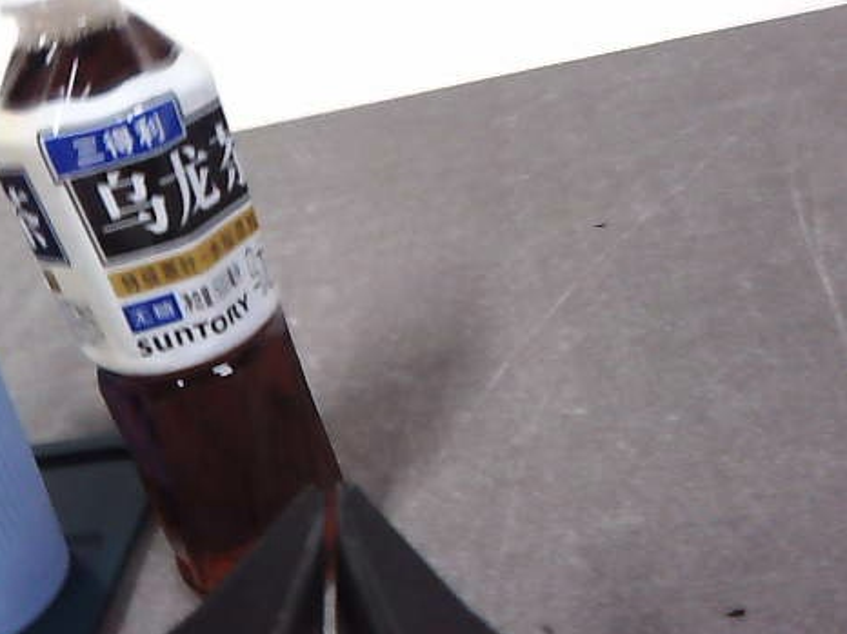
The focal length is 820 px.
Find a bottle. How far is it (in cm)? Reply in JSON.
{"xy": [111, 140], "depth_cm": 18.4}
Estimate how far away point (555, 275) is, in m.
0.401
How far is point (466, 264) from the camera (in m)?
0.431
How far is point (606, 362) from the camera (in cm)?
33.6
